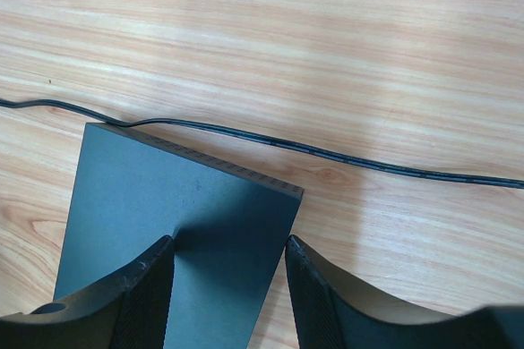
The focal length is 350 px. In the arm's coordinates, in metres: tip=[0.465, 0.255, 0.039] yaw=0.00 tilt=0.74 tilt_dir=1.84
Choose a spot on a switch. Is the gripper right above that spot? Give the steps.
Switch: at (175, 217)
Going straight down, the gripper lands at: (230, 245)
Gap right in the image ≈ -0.023 m
Gap up in the image ≈ 0.012 m
Image right, in the arm's axes = (cos(yaw), sin(yaw)) = (cos(0.00), sin(0.00)) = (1.000, 0.000)
Image up, in the arm's axes = (-sin(yaw), cos(yaw)) = (0.000, 1.000)
Move = gap right × image right + gap up × image up = -0.023 × (1.000, 0.000) + 0.012 × (0.000, 1.000) = (-0.023, 0.012) m
Target = tip + move = (0.465, 0.255) + (-0.023, 0.012) = (0.442, 0.267) m
Length of the move = √((-0.023)² + 0.012²) = 0.026 m
Lined up (within 0.02 m)? 0.026 ≥ 0.02, so no
